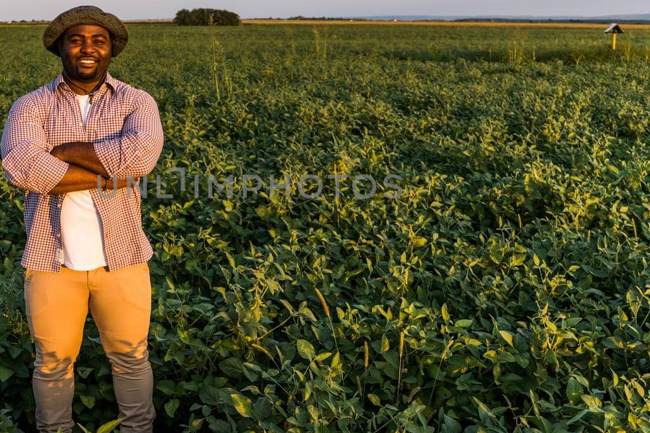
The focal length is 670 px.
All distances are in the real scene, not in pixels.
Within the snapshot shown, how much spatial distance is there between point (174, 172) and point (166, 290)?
119 inches

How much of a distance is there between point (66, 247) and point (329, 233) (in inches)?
112

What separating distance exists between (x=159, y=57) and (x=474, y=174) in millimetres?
18103

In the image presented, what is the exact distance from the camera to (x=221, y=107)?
11.6 meters

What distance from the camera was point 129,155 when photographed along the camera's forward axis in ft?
9.57

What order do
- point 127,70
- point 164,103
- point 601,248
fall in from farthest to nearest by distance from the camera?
point 127,70
point 164,103
point 601,248

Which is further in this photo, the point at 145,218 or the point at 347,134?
the point at 347,134

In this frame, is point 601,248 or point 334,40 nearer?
point 601,248

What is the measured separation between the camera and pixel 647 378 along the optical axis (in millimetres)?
3564

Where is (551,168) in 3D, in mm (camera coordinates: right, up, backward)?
(2152, 474, -6733)

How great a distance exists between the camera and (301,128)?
31.7 ft

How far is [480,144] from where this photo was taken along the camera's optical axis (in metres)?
8.26

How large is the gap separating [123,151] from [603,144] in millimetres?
7074

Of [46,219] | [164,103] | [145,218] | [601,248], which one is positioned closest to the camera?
[46,219]

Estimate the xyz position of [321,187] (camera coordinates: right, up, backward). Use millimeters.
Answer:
(-43, 286, -6549)

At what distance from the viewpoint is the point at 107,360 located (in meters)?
3.61

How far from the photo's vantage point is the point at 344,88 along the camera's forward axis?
14.5 metres

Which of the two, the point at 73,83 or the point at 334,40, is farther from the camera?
the point at 334,40

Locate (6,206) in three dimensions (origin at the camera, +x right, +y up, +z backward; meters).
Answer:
(-2.99, 0.09, -6.04)

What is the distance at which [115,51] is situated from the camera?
3167 millimetres

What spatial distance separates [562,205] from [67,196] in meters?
4.68

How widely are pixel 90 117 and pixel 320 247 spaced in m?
2.51

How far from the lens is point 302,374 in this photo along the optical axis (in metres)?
2.95
